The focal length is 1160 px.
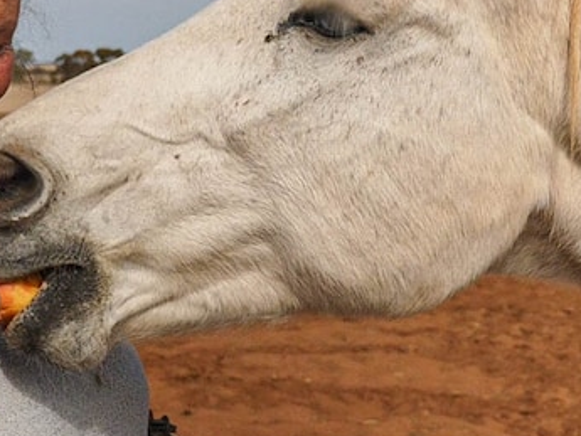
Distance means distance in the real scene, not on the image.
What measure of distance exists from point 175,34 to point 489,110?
2.30ft

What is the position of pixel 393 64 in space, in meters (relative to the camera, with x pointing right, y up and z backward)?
(0.22, 0.33, -2.49)

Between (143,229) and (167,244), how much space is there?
6 cm

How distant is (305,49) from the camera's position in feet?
8.21

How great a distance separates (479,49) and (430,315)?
23.8ft

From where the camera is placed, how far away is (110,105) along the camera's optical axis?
7.96ft

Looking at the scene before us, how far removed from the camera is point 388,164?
2484mm

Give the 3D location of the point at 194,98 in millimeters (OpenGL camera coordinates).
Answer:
(-205, 256, -2465)

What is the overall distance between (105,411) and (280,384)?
553 centimetres

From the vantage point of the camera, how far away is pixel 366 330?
360 inches

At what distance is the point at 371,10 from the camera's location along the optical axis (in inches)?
97.4

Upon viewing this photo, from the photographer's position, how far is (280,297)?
2599mm

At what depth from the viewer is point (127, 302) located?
2423 mm

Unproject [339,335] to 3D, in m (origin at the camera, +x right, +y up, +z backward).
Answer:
(0.37, -0.90, -9.03)

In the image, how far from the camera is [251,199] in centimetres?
251

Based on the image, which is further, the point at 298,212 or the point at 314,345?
the point at 314,345

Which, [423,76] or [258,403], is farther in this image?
[258,403]

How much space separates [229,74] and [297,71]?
0.48 ft

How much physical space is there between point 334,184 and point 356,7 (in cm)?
38

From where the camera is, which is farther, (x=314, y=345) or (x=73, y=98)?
(x=314, y=345)

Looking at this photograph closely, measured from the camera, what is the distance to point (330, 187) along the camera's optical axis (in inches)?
98.2
